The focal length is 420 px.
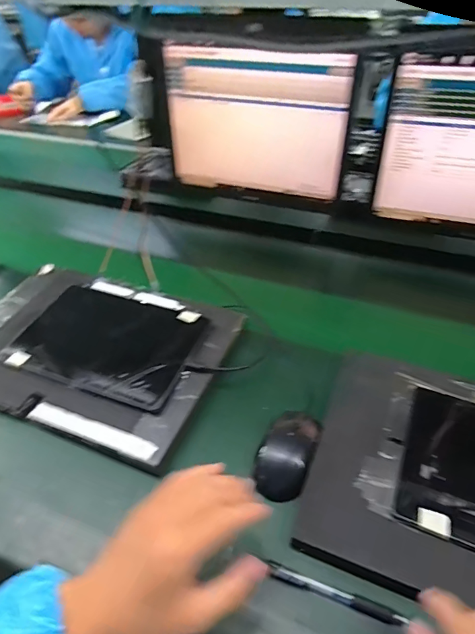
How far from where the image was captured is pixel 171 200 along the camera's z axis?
100.6cm

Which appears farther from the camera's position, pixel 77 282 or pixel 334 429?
pixel 77 282

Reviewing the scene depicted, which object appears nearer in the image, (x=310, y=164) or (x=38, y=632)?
(x=38, y=632)

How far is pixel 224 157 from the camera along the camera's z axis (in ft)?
2.75

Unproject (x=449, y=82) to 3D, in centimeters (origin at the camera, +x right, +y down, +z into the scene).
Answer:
(30.3, -33.6, 60.7)

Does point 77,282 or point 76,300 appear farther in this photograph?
point 77,282

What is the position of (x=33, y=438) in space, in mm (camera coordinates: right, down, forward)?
(-248, 148, 516)

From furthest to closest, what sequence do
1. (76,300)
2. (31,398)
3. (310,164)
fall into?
(310,164) → (76,300) → (31,398)

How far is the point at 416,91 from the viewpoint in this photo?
62.7cm

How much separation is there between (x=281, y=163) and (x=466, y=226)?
1.131ft

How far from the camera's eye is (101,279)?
0.70 m

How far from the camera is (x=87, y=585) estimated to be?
1.012 ft

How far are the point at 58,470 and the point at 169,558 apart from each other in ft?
0.83

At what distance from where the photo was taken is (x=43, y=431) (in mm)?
518

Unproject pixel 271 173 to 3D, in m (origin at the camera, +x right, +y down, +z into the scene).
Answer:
(0.066, -0.279, 0.823)

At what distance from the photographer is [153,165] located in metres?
1.09

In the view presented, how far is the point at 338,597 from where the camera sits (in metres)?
0.39

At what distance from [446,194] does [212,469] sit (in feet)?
1.99

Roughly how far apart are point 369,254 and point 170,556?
67.2 centimetres

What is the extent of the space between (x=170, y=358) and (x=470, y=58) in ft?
1.89

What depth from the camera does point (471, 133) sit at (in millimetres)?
636

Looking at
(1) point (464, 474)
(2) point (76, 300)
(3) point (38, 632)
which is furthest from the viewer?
(1) point (464, 474)

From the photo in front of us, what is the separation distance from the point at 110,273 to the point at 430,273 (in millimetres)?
574
